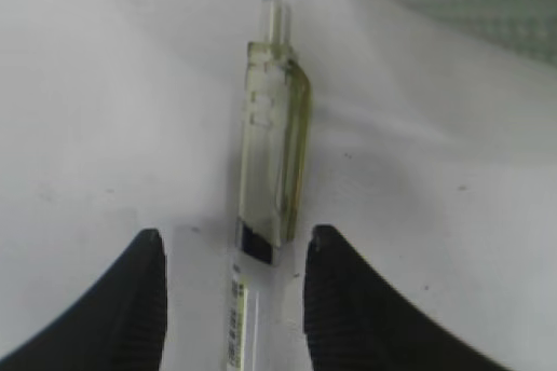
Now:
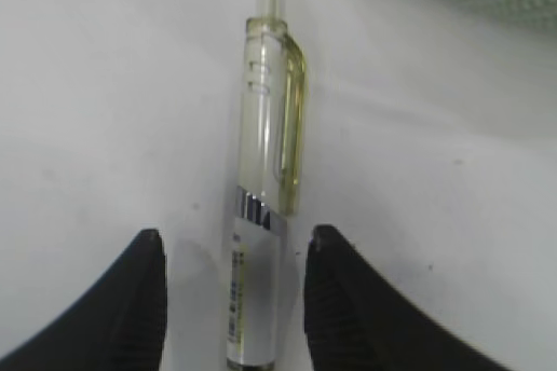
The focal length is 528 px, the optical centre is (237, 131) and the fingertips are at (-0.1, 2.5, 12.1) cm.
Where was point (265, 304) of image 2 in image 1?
[263, 331]
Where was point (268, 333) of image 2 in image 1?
[266, 358]
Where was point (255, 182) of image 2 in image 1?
[255, 217]
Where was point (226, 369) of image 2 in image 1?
out of view
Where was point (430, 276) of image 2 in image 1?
[425, 295]
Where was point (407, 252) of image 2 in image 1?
[404, 274]
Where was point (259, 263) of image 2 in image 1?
[259, 294]
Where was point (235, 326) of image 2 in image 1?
[234, 352]
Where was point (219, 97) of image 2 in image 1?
[220, 118]
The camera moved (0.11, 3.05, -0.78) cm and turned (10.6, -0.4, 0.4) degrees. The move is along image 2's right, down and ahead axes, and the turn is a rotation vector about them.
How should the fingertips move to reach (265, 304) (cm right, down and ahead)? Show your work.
Same point in image 1: (263, 331)
Lens distortion: small
With the camera's turn undone = (263, 331) rotated by (-10.6, 0.4, -0.4) degrees = (271, 452)
Disparity in y = 452 - 304 = 148 px
Pixels from centre = 452 - 131 = 321 px
Depth = (focal length * move down - pixels from centre * move ahead) / disparity = (528 * 3.05 - 321 * (-0.78)) / 148 = (1610.4 - (-250.38)) / 148 = 1860.78 / 148 = 12.6 cm
Right of the camera = (x - centre x) * depth / focal length = (265 - 237) * 12.6 / 528 = 0.7 cm
Down from the camera = (y - centre y) * depth / focal length = (304 - 131) * 12.6 / 528 = 4.1 cm
Offset = (right, down, depth) - fingertips = (0.7, 4.1, 12.6) - (-0.1, 2.5, 12.1) = (0.8, 1.6, 0.5) cm
Between the fingers? maybe
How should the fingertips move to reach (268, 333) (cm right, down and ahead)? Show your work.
Same point in image 1: (266, 358)
Lens distortion: small
With the camera's turn undone = (266, 358) rotated by (-10.6, 0.4, -0.4) degrees = (275, 485)
Disparity in y = 485 - 333 = 152 px
Pixels from centre = 485 - 131 = 354 px
Depth = (focal length * move down - pixels from centre * move ahead) / disparity = (528 * 3.05 - 354 * (-0.78)) / 152 = (1610.4 - (-276.12)) / 152 = 1886.52 / 152 = 12.4 cm
Right of the camera = (x - centre x) * depth / focal length = (268 - 237) * 12.4 / 528 = 0.7 cm
Down from the camera = (y - centre y) * depth / focal length = (333 - 131) * 12.4 / 528 = 4.7 cm
Offset = (right, down, depth) - fingertips = (0.7, 4.7, 12.4) - (-0.1, 2.5, 12.1) = (0.8, 2.2, 0.3) cm
Between the fingers? no
